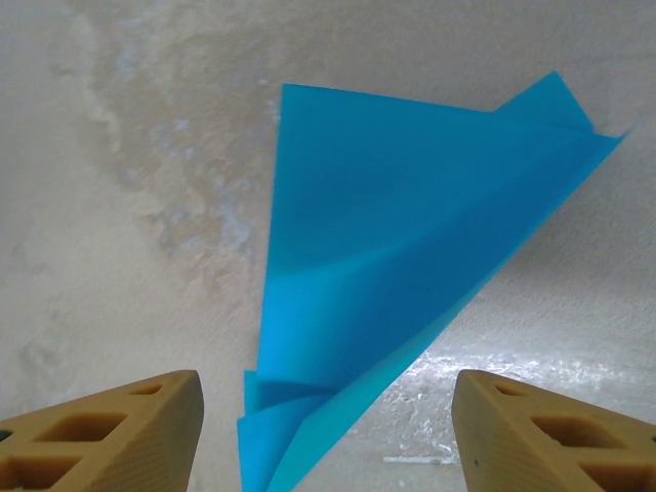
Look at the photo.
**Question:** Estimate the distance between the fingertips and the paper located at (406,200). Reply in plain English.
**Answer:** approx 5.8 cm

